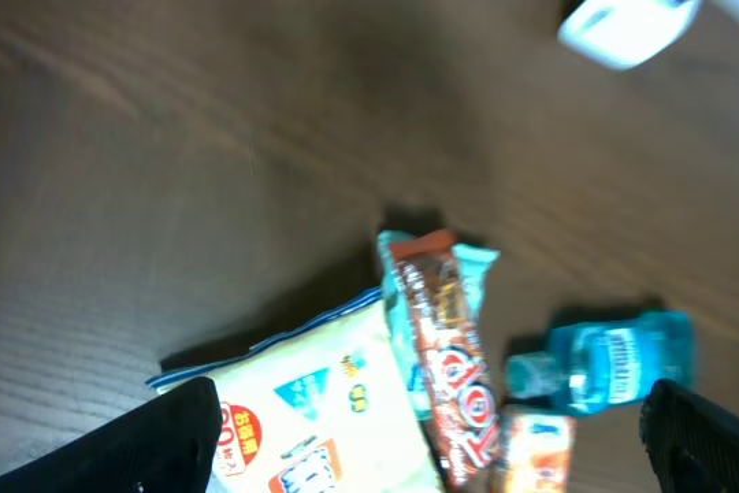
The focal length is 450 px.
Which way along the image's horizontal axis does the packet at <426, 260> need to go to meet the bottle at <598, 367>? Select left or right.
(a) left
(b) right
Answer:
b
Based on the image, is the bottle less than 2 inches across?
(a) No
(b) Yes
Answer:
a
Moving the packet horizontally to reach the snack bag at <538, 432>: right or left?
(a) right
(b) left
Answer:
a
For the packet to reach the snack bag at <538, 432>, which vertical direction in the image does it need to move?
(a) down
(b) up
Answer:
a
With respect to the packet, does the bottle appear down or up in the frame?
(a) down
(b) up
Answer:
a
